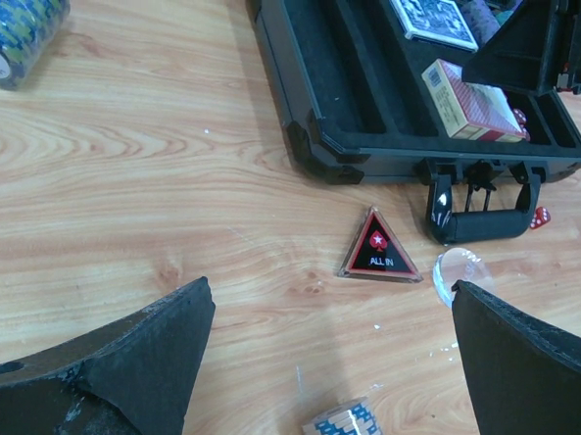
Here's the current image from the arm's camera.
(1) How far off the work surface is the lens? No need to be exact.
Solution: The camera is at 0.25 metres.
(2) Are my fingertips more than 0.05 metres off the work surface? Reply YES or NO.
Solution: YES
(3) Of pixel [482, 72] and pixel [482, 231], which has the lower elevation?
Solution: It's pixel [482, 231].
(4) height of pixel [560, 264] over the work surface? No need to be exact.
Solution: It's 0.00 metres up.
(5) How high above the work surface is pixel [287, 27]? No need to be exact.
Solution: Its height is 0.05 metres.
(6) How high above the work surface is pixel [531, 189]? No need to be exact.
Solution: It's 0.04 metres up.
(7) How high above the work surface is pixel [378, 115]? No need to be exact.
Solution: It's 0.05 metres up.
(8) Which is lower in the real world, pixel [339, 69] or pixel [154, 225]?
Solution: It's pixel [154, 225].
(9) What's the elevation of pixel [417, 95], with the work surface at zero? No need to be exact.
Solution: It's 0.05 metres up.
